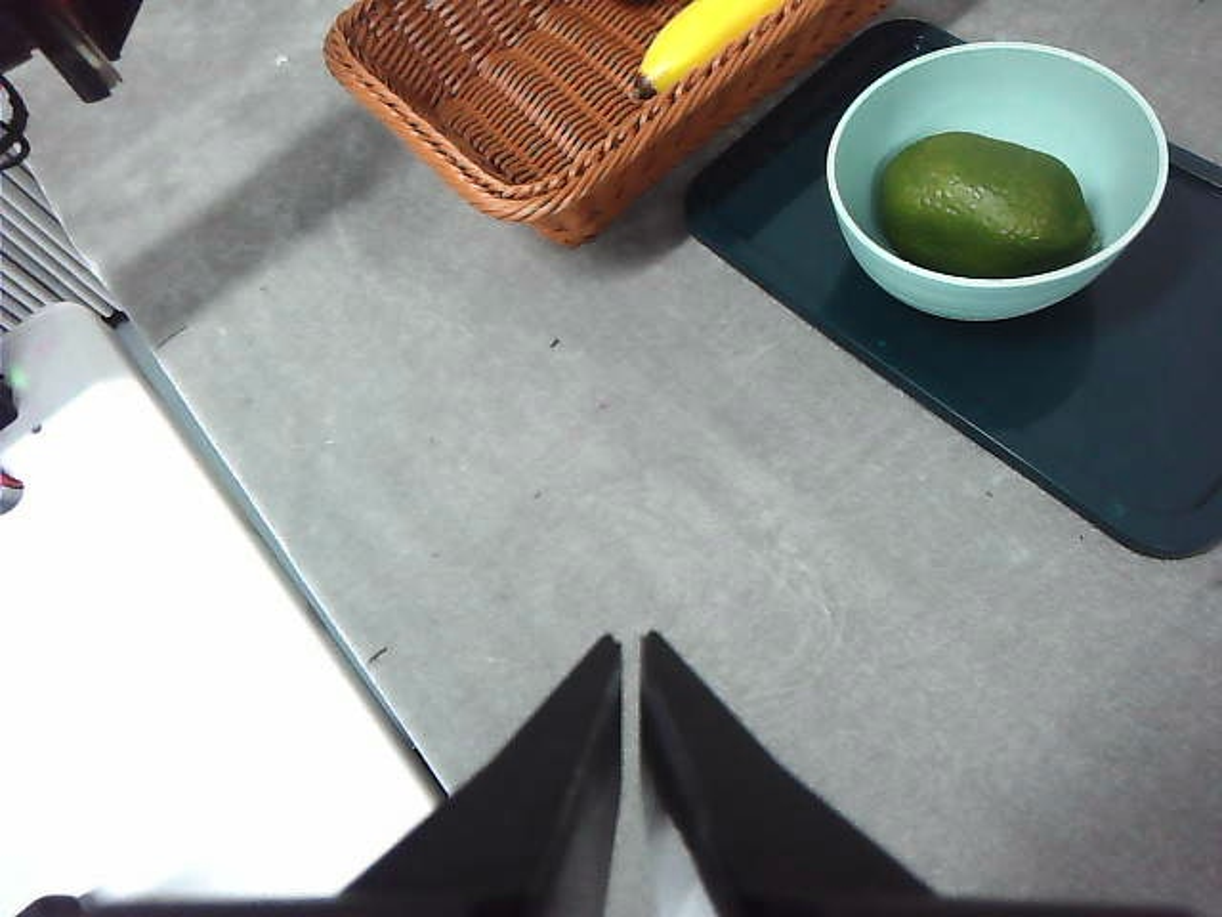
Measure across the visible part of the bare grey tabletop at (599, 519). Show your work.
Real size ≈ 23.9 cm
Edge pixels: (425, 753), (764, 299)
Size in pixels = √((764 − 425)² + (753 − 299)²) = 567 px
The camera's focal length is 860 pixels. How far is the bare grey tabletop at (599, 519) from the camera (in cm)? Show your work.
Distance from the camera = focal length × real size ÷ size in pixels = 860 × 23.9 ÷ 567 = 36.3 cm
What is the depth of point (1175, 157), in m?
0.37
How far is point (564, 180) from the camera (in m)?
0.36
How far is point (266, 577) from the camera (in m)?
0.38
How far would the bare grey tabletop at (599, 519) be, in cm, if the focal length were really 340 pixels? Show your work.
Distance from the camera = focal length × real size ÷ size in pixels = 340 × 23.9 ÷ 567 = 14.3 cm
